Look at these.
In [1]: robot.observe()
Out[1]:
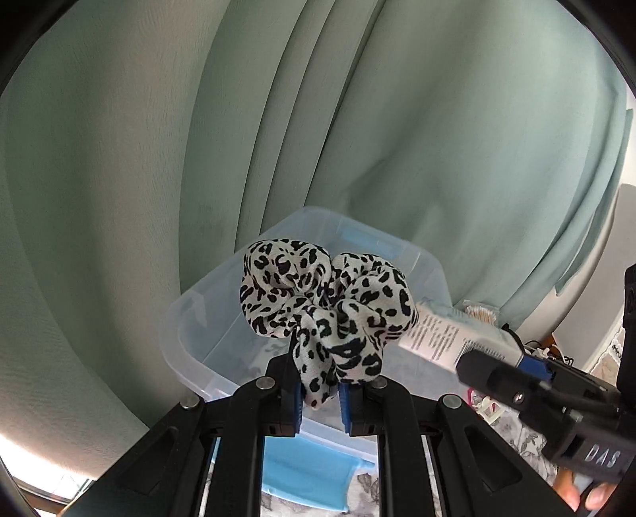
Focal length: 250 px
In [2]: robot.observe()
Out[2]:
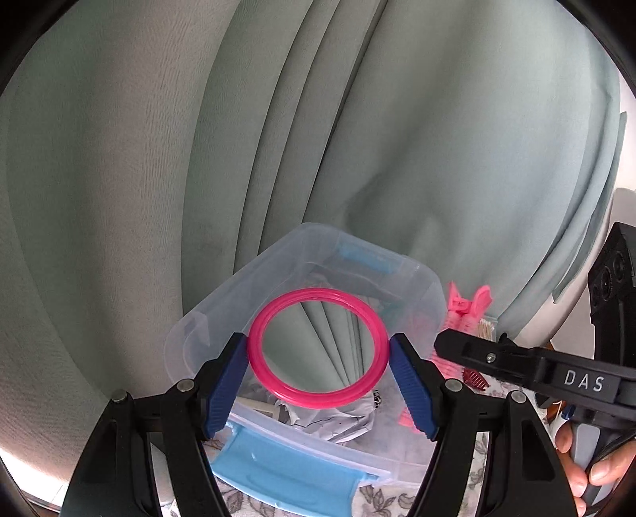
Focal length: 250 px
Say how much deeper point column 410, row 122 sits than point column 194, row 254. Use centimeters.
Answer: 8.2 centimeters
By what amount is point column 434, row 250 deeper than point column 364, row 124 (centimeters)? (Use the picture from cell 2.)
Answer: 8.4 centimeters
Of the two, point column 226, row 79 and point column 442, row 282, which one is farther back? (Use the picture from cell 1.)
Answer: point column 442, row 282
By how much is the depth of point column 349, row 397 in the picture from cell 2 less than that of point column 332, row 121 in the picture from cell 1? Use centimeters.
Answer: 23.1 centimeters
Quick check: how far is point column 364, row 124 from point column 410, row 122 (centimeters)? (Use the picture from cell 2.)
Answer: 7.5 centimeters
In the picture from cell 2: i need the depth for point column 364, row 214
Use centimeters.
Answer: 42.9 centimeters
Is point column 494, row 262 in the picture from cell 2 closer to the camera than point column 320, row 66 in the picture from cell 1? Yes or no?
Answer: no
